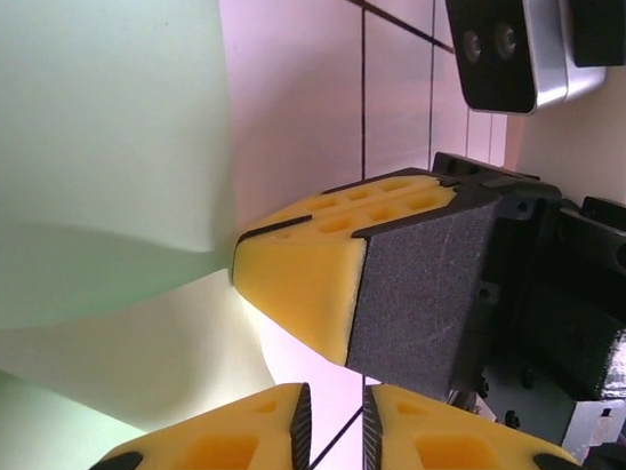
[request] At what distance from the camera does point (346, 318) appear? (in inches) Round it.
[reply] roughly 4 inches
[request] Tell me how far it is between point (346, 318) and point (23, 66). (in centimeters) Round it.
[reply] roughly 9 centimeters
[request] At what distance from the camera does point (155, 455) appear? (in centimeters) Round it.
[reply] roughly 6 centimeters
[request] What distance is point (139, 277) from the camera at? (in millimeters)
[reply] roughly 114 millimeters
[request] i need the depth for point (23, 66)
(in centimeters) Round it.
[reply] roughly 9 centimeters
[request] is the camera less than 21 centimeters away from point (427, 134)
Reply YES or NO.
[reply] NO
